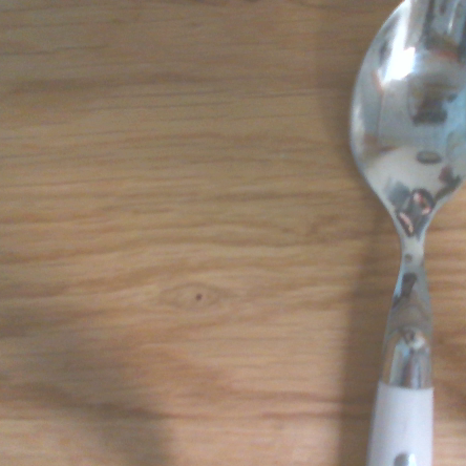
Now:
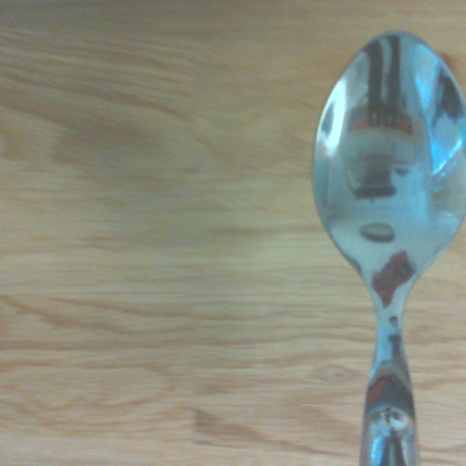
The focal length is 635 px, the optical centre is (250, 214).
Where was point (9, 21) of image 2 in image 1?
out of view
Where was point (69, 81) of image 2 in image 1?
out of view
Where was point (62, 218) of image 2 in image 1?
out of view
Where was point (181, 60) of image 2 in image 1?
out of view
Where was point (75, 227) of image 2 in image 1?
out of view
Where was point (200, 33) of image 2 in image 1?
out of view
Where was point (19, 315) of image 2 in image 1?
out of view
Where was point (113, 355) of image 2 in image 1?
out of view
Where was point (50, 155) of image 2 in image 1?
out of view
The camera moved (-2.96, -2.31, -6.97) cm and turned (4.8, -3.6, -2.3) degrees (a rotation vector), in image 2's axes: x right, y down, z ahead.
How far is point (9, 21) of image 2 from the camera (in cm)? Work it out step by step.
Match in image 1: out of view, so can't triangulate
Depth ≈ 22.7 cm
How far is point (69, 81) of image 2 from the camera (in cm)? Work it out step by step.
Match in image 1: out of view, so can't triangulate
Depth ≈ 22.5 cm
